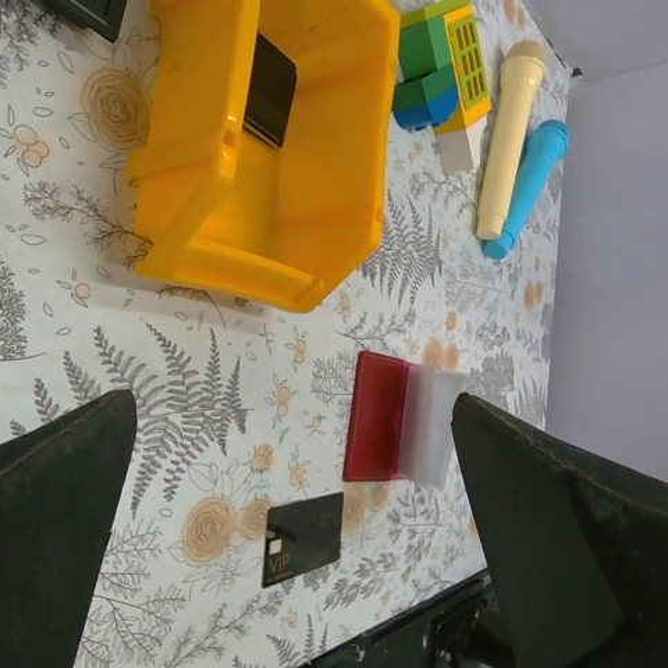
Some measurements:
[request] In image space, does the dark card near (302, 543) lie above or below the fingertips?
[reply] below
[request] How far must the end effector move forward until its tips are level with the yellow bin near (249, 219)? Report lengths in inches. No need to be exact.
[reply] 8
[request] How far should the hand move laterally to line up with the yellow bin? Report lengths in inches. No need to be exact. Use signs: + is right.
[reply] -1
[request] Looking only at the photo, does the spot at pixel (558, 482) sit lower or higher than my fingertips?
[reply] lower
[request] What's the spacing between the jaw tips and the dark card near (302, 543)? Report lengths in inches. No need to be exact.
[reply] 11
